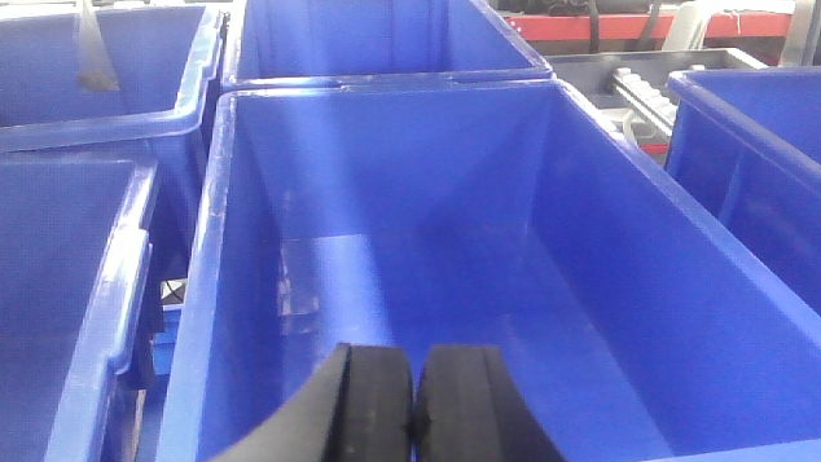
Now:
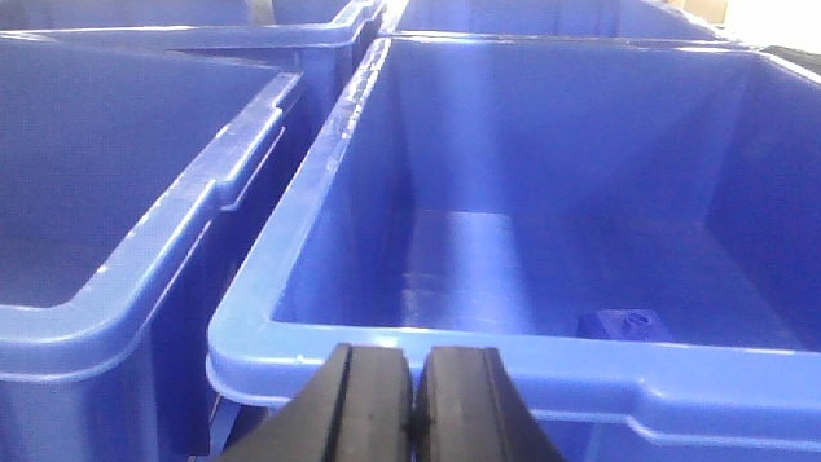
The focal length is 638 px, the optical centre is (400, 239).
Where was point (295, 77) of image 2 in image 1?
[151, 172]
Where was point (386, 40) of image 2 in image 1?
[232, 98]
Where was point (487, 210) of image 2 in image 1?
[348, 232]
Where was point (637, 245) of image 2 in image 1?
[477, 253]
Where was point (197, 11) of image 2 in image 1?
[22, 49]
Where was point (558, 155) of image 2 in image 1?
[404, 181]
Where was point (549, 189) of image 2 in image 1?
[400, 210]
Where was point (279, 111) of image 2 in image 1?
[144, 234]
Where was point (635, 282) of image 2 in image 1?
[477, 294]
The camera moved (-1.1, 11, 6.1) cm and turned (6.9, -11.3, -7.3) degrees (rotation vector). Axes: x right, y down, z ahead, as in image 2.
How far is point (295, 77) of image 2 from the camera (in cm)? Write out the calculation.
Match in image 1: (151, 172)
Lens distortion: small
With the camera's turn undone = (151, 172) rotated by (-6.9, 11.3, 7.3) degrees = (293, 229)
Shift in y = 229 - 77 = 152 px
Pixels from centre = 229 - 239 = -10 px
Depth = (focal length * move down - pixels from centre * move ahead) / shift = (638 * 11 - (-10) * 6.1) / 152 = (7018 - (-61)) / 152 = 7079 / 152 = 46.6 cm
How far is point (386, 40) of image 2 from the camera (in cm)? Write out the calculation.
Match in image 1: (232, 98)
Lens distortion: small
With the camera's turn undone = (232, 98) rotated by (-6.9, 11.3, 7.3) degrees = (377, 168)
Shift in y = 168 - 40 = 128 px
Pixels from centre = 168 - 239 = -71 px
Depth = (focal length * move down - pixels from centre * move ahead) / shift = (638 * 11 - (-71) * 6.1) / 128 = (7018 - (-433.1)) / 128 = 7451.1 / 128 = 58.2 cm
